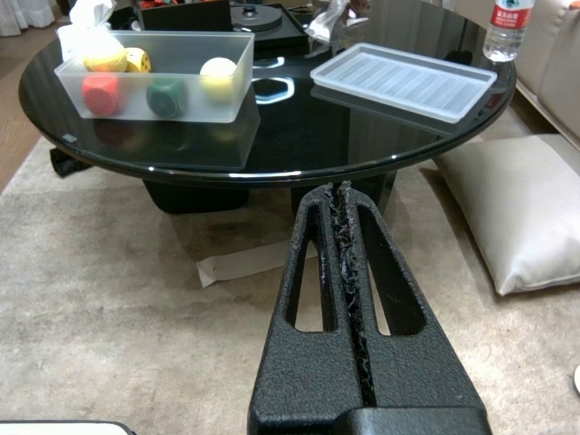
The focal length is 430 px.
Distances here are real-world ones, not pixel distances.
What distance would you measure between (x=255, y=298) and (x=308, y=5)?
0.704 metres

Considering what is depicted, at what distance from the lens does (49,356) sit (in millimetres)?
826

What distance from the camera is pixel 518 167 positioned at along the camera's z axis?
1014 millimetres

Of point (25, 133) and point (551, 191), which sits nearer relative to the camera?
point (551, 191)

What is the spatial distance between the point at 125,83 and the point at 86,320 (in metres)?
0.511

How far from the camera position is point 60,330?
87.0cm

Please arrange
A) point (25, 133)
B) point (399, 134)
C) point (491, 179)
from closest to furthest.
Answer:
point (399, 134) < point (491, 179) < point (25, 133)

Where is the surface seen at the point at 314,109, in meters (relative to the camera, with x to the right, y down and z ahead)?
(0.037, -0.165, 0.666)

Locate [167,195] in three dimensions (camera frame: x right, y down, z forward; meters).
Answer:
(-0.297, -0.056, 1.066)

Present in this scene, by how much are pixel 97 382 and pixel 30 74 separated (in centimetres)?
56.4

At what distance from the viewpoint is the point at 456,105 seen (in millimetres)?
647

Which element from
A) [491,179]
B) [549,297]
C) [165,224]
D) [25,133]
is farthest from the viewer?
[25,133]

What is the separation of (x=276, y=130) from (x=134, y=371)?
20.16 inches

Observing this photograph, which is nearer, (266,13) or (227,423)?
(227,423)

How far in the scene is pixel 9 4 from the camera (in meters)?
2.113

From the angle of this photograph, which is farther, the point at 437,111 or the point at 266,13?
the point at 266,13

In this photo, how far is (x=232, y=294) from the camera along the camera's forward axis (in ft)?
3.034

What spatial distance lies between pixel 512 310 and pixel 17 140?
1505 mm

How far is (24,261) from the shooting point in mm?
1011

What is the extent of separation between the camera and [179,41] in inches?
28.21

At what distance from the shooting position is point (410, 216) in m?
1.093

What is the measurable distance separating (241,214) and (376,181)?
1.443ft

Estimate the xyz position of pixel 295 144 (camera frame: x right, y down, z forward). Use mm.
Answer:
(7, -98, 589)
